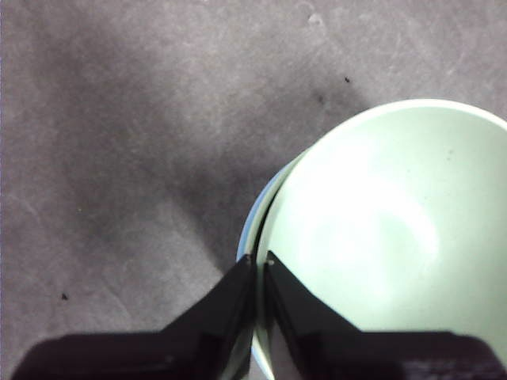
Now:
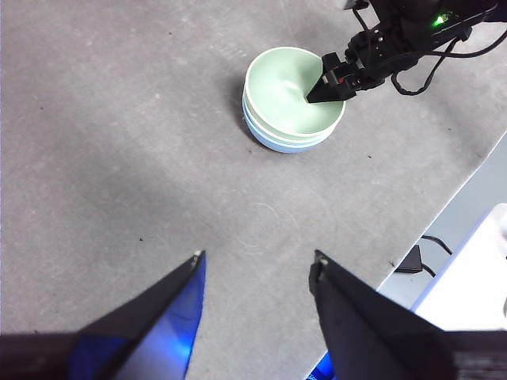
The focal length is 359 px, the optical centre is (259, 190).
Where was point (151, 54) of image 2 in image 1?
out of view
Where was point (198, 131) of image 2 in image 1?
[211, 38]
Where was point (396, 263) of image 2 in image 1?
out of view
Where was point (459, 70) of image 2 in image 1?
out of view
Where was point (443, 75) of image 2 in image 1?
out of view
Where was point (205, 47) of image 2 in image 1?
out of view
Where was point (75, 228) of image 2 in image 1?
out of view
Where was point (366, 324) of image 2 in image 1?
on the gripper
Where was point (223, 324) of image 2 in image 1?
out of view
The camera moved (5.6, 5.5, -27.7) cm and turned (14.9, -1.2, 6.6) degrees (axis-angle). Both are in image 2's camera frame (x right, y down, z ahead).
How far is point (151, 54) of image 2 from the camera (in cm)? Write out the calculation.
In image 1: out of view, so can't triangulate
Estimated depth ≈ 57.4 cm
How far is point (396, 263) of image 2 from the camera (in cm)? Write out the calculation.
In image 1: out of view, so can't triangulate
Estimated depth ≈ 49.2 cm
